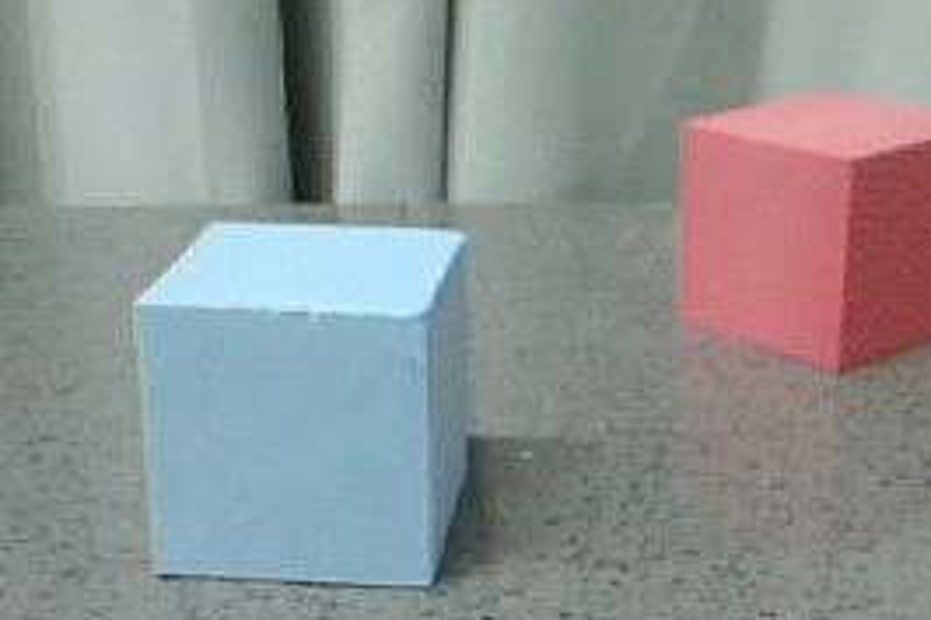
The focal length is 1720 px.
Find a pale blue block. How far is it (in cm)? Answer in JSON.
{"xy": [299, 345], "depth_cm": 34.3}
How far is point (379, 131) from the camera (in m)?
0.633
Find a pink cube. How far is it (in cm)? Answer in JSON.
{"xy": [834, 208], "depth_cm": 45.2}
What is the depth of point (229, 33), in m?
0.619
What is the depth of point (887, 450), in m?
0.420
